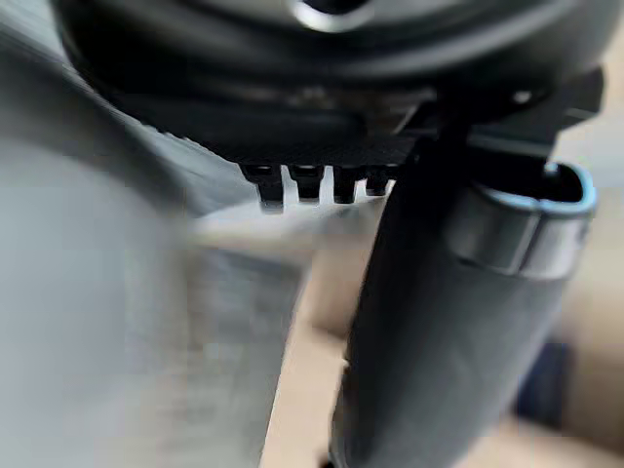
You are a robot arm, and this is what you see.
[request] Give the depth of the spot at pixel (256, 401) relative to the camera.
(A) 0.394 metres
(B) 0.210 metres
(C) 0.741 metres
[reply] C
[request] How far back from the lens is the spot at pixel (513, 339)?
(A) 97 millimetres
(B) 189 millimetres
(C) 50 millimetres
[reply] C
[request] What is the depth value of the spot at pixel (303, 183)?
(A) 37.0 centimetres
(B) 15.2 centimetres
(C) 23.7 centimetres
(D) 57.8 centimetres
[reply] B
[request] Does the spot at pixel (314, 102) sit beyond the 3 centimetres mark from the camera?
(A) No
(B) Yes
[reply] B
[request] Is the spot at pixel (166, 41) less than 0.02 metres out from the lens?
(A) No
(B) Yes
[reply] A
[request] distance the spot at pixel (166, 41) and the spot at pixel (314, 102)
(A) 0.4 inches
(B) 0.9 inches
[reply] B
